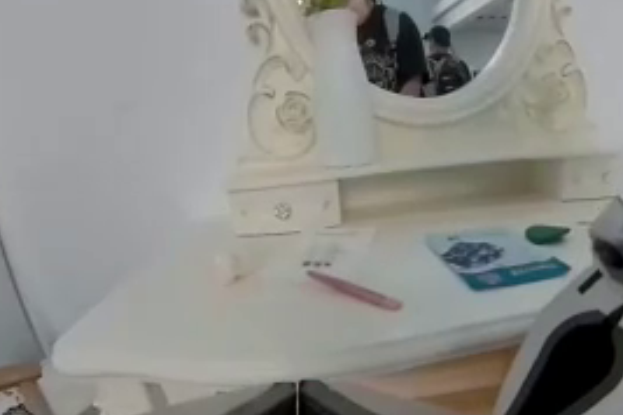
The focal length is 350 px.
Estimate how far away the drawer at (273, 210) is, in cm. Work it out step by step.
Physical size ≈ 16.8 cm
Edge pixels: (231, 215), (338, 204)
Apparent size = √((338 - 231)² + (215 - 204)²) = 108 px
Distance = focal length · physical size / apparent size = 350 · 16.8 / 108 = 54.4 cm
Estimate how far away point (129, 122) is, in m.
0.648
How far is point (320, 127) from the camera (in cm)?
53.9
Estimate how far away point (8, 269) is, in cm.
77.2
